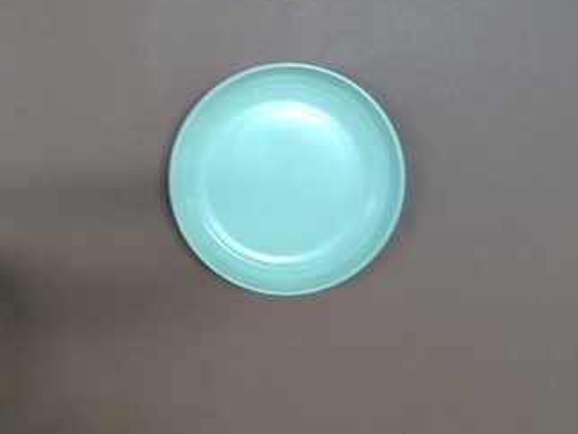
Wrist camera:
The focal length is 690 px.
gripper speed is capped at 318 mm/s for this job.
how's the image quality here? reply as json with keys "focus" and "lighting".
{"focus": "slightly soft", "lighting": "dim, with some shiny reflections"}
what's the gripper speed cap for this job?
318 mm/s
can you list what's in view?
there's just a pale green plate on a plain brownish surface.
How far into the scene is the pale green plate @ x=288, y=180, counting from the camera?
about 601 millimetres
Measure the spot at x=155, y=199 to the pale green plate @ x=288, y=180, straight line.
about 118 millimetres
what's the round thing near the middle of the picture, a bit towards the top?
it's a plate.
